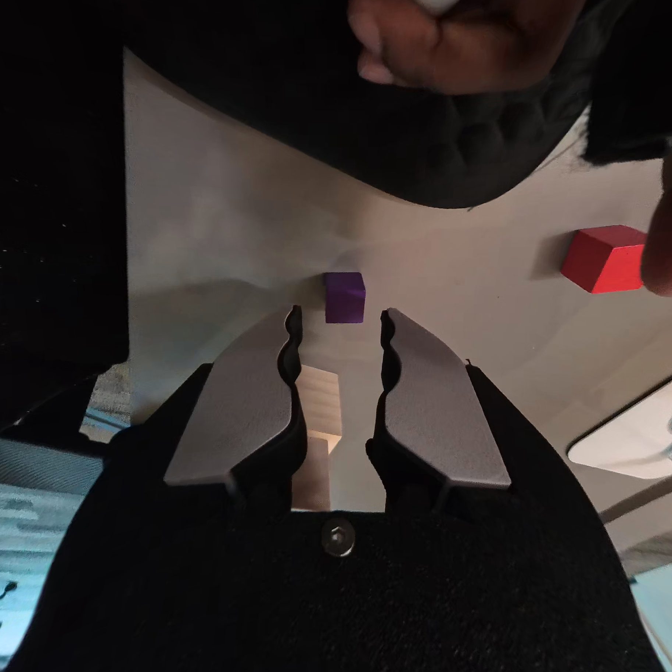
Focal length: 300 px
straight-line distance pixel (291, 470) to pixel (157, 149) (cm) = 13.7
direct distance pixel (102, 131)–pixel (128, 279) (cm) = 6.7
pixel (92, 168) depth estimate (cm) = 12.7
